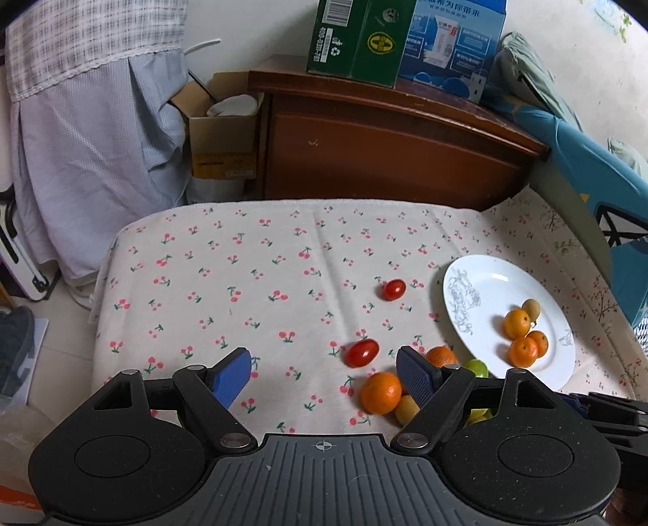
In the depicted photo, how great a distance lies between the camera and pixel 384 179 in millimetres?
444

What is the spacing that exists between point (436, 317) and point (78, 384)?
26.98 inches

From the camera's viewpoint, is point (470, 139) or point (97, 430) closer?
point (97, 430)

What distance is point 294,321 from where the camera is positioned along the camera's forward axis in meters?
0.268

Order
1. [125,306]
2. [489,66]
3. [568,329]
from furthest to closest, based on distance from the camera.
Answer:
[489,66]
[568,329]
[125,306]

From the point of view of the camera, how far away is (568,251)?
13.78 inches

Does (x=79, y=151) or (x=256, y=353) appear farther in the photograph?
(x=79, y=151)

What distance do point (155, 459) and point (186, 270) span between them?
0.262m

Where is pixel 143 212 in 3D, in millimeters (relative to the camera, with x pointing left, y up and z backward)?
(337, 124, -479)

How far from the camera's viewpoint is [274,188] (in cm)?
44.3

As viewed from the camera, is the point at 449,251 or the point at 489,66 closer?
the point at 449,251

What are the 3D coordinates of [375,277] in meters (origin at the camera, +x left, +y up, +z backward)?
(-0.055, 0.001, -0.324)

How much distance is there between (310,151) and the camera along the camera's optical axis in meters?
0.403

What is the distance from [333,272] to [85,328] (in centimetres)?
63.3

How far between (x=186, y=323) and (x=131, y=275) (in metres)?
0.089

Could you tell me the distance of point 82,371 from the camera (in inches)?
18.74

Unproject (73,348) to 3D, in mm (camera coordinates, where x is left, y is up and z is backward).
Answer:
(576, -161, -502)

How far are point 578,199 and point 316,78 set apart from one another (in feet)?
1.393

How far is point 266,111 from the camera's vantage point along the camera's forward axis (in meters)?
0.358

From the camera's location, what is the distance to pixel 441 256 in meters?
0.375

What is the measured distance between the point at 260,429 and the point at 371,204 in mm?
330

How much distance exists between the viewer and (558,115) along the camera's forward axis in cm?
39.0

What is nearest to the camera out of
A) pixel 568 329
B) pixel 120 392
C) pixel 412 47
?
pixel 120 392
